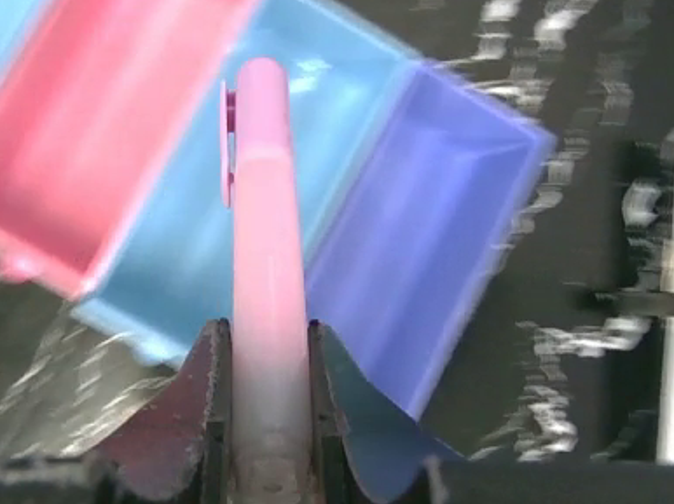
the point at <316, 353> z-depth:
12.2cm
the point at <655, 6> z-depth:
42.0cm
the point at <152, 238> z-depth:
34.9cm
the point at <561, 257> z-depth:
40.5cm
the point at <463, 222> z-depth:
36.1cm
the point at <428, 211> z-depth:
38.3cm
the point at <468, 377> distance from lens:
39.1cm
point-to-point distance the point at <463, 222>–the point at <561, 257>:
7.9cm
